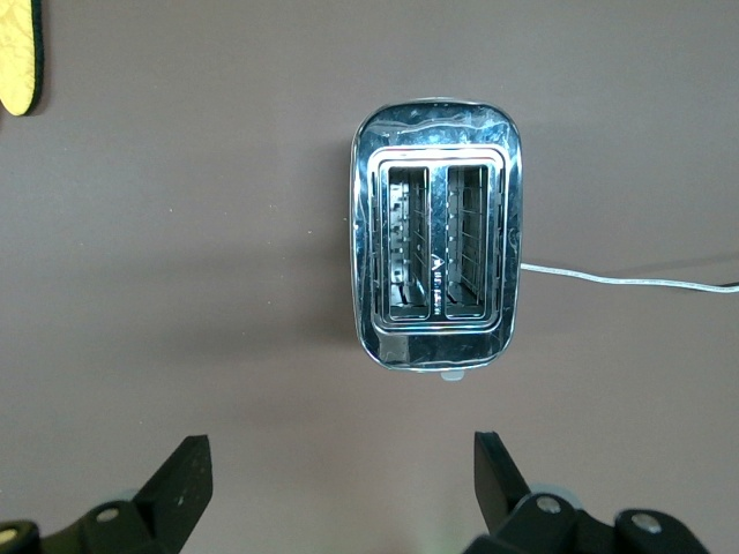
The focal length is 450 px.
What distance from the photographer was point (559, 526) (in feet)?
0.319

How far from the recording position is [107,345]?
0.612 meters

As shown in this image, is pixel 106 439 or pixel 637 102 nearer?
pixel 637 102

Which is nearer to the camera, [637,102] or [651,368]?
[637,102]

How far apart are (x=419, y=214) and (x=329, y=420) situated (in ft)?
1.118

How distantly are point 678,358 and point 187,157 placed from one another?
0.709m

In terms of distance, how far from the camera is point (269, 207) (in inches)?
22.62

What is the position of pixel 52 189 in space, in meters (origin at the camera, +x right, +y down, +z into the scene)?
(-0.413, -0.115, 0.572)

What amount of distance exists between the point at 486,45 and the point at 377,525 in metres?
0.676

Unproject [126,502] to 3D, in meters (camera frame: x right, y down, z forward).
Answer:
(-0.061, 0.056, 0.110)

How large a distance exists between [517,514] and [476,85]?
53.7cm

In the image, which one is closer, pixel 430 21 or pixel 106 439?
pixel 430 21

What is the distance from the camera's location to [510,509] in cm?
11.4

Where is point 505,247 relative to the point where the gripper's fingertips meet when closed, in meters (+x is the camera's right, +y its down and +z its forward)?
(0.131, -0.088, 0.239)

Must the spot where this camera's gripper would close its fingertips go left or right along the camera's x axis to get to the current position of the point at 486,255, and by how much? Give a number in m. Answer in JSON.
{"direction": "right", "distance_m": 0.115}

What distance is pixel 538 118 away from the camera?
0.552m

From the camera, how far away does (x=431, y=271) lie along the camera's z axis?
0.408 meters

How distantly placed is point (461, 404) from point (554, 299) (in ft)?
0.633

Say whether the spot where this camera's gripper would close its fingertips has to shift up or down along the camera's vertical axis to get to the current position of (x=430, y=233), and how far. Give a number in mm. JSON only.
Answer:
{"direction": "up", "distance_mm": 100}

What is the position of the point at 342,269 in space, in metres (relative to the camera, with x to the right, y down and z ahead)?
(-0.040, -0.012, 0.590)

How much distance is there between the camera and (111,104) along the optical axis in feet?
1.810

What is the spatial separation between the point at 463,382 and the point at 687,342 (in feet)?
1.020

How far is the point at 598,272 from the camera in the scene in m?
0.589

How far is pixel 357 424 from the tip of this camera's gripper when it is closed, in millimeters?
491

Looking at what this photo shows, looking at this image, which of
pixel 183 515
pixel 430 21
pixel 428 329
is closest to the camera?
pixel 183 515

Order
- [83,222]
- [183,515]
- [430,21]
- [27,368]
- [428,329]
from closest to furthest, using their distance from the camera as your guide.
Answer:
1. [183,515]
2. [428,329]
3. [430,21]
4. [83,222]
5. [27,368]

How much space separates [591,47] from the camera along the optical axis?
53.6 cm
